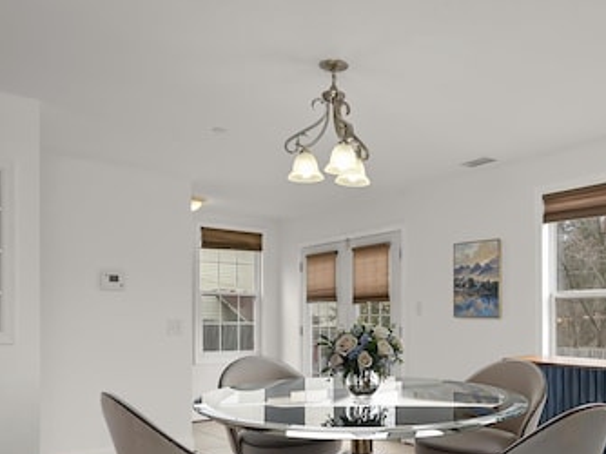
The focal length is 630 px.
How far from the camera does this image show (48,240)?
5139mm

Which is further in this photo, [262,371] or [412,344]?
[412,344]

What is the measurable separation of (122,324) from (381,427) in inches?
147

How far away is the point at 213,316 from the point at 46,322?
2568 millimetres

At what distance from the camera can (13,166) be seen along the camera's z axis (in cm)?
385

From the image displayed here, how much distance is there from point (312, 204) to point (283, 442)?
4008mm

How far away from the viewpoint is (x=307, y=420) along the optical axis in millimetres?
2295

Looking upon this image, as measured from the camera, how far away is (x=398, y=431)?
2077 millimetres

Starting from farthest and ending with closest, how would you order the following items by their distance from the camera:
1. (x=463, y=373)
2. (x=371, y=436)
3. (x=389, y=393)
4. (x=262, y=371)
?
1. (x=463, y=373)
2. (x=262, y=371)
3. (x=389, y=393)
4. (x=371, y=436)

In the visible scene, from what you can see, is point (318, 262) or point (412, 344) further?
point (318, 262)

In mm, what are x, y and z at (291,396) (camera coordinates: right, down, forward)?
(-52, 808, 2956)

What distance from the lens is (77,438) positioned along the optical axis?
5101 millimetres

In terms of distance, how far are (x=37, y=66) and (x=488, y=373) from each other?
2931 mm

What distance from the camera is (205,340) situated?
290 inches

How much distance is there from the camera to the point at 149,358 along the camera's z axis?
552cm

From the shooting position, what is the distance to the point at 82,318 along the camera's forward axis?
524 centimetres

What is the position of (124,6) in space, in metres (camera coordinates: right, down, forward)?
(-0.71, -0.89, 2.73)

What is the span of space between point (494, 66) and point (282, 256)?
200 inches

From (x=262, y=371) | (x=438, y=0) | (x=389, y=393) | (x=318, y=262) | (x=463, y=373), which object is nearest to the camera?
(x=438, y=0)

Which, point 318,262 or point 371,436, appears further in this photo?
point 318,262

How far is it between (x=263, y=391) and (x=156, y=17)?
70.8 inches

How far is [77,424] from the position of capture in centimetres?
512

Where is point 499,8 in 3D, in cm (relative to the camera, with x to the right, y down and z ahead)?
(82, -90, 258)
